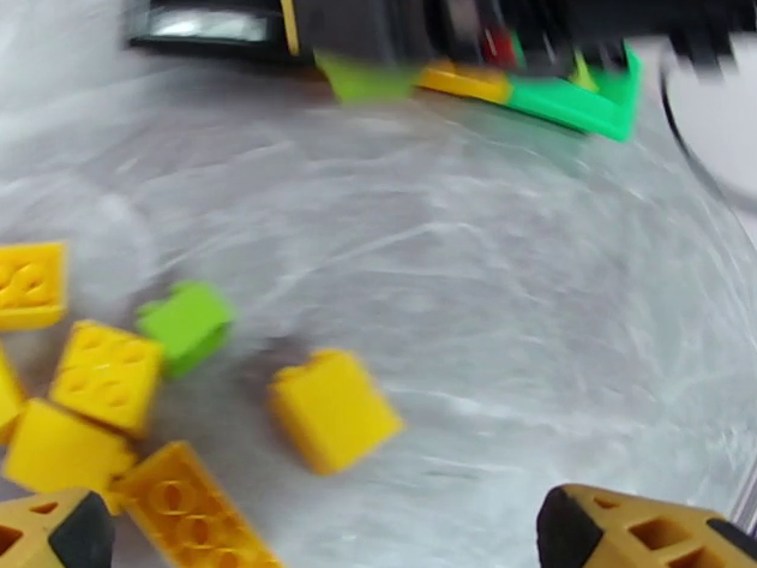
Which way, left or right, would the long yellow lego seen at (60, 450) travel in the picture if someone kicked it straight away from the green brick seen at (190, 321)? left
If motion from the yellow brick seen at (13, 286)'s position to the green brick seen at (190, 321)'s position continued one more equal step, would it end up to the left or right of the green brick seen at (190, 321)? right
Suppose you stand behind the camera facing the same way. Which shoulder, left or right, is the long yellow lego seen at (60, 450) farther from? right
